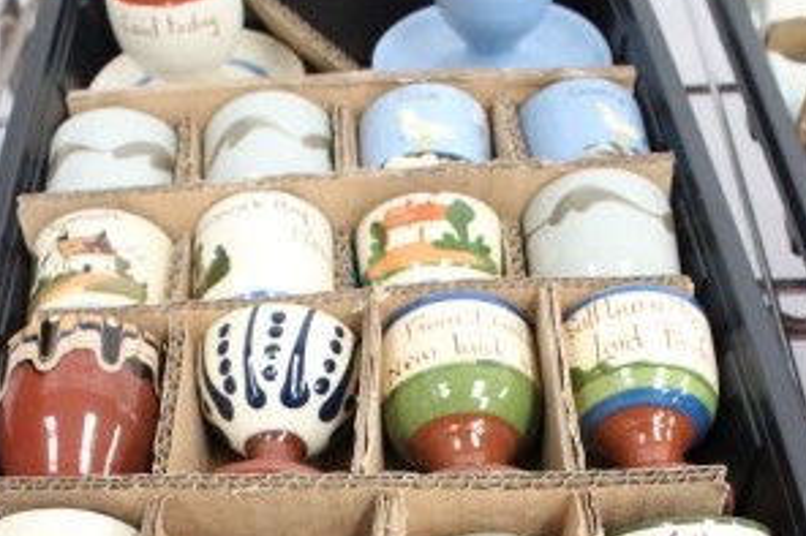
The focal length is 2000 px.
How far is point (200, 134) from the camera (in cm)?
70.3
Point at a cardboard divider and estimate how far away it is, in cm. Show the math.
Position in the image: (339, 107)
Edge pixels: (72, 112), (633, 85)
Size in the image = √((633 - 72)² + (112 - 85)²) = 562 px
Actual size ≈ 19.7 cm
Distance = focal length × actual size / size in the image = 2000 × 19.7 / 562 = 70.1 cm
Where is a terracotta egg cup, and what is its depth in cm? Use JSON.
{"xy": [175, 9], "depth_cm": 67.6}
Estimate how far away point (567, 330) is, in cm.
59.4
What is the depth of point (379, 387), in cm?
58.8
